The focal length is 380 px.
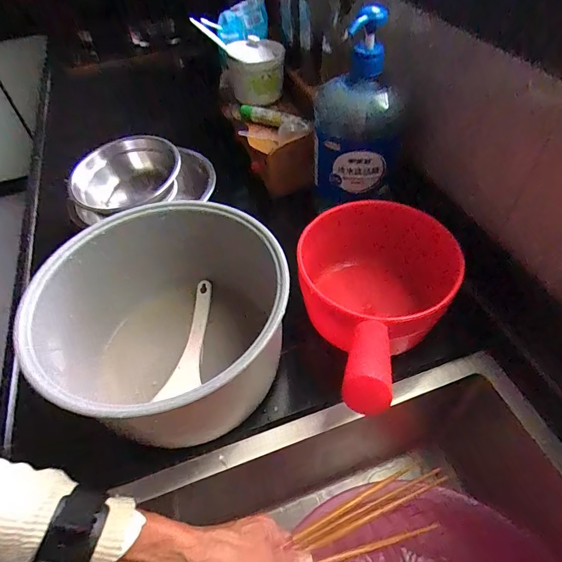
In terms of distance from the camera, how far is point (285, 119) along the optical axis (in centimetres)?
62.6

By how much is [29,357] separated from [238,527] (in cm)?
22.2

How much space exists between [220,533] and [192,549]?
0.03 meters

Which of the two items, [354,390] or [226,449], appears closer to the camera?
[354,390]

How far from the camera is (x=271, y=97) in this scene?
0.69 meters

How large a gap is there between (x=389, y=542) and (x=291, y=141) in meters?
0.52

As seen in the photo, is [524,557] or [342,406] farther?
[524,557]

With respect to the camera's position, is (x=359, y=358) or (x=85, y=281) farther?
(x=85, y=281)

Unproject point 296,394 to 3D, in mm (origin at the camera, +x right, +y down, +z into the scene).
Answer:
(20, 149, 504)

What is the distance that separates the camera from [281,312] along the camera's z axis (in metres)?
0.32

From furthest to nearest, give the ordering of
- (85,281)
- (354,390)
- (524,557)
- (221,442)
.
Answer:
(524,557) > (85,281) > (221,442) > (354,390)

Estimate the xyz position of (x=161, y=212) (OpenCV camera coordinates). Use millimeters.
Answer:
(-133, -76, 426)

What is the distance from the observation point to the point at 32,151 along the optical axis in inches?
74.24

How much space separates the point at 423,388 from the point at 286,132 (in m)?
0.42

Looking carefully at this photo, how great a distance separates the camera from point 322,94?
480mm

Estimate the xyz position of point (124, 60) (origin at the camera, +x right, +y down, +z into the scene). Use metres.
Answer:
(-0.474, -0.668, 1.164)

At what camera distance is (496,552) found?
487 mm

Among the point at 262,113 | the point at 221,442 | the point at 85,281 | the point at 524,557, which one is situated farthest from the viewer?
the point at 262,113

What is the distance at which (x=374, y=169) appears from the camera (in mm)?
520

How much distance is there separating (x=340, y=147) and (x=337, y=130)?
0.02 metres

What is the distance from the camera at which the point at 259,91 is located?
0.69 m

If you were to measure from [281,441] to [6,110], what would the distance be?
1981mm

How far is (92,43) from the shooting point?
45.86 inches
